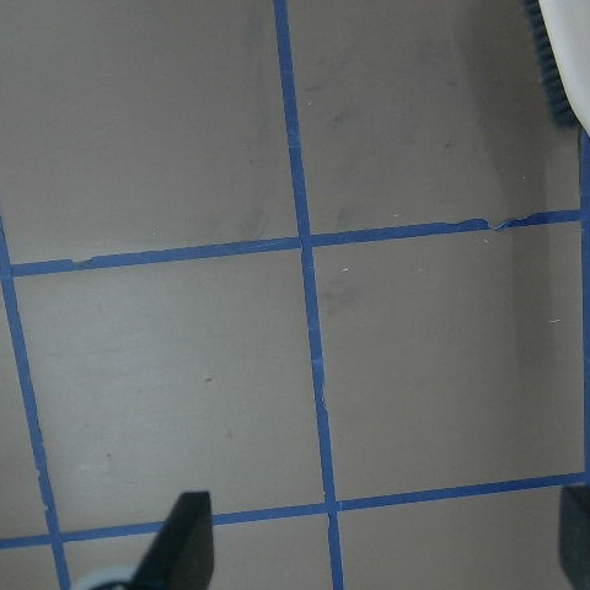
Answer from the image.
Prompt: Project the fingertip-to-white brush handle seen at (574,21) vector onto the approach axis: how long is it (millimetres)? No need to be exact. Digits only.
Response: 263

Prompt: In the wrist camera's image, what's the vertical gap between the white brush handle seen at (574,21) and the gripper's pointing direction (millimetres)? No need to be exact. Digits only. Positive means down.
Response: -229

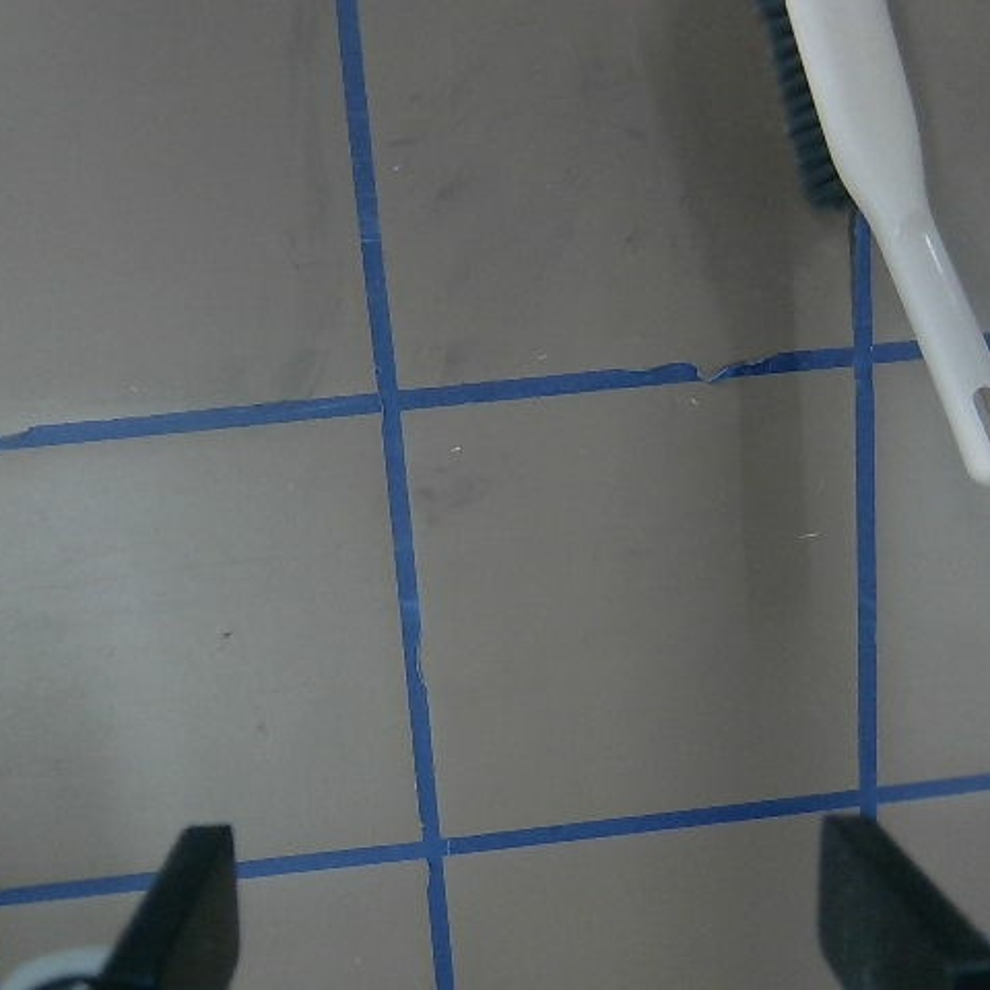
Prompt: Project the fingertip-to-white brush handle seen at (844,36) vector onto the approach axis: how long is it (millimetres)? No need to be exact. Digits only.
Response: 260

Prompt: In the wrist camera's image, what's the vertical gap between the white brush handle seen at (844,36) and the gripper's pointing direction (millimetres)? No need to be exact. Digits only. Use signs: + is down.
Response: -228

